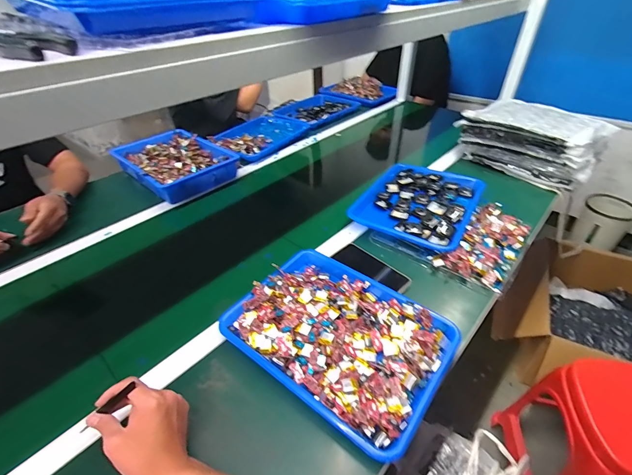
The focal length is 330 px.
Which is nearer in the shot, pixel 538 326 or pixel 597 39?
pixel 538 326

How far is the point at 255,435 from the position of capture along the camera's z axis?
422 millimetres

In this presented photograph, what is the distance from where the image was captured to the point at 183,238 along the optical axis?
2.664 feet

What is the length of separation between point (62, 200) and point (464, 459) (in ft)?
3.40

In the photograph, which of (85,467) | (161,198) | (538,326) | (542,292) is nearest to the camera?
(85,467)

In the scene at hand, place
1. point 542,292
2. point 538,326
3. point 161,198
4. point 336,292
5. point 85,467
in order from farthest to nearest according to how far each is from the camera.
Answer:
1. point 542,292
2. point 538,326
3. point 161,198
4. point 336,292
5. point 85,467

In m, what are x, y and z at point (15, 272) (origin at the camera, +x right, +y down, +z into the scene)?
(-0.608, 0.071, 0.663)

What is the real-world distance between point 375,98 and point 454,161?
0.56 m

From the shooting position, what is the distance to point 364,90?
4.716ft

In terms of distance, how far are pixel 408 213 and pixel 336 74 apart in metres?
1.63

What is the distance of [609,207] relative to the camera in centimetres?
155.8

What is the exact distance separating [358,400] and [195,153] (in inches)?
33.55

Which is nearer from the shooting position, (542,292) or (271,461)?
(271,461)

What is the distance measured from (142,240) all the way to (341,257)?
0.55 m

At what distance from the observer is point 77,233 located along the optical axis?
74.3cm

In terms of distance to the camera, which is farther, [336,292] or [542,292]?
[542,292]

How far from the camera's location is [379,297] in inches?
23.60

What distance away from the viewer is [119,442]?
36.3 cm

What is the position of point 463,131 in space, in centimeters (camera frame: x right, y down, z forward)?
(44.2, -31.7, 98.8)

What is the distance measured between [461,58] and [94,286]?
6.277 ft

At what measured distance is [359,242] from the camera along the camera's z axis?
29.44 inches

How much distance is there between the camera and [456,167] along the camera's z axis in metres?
1.01

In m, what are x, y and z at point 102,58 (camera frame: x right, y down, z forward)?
(-0.196, -0.165, 0.303)
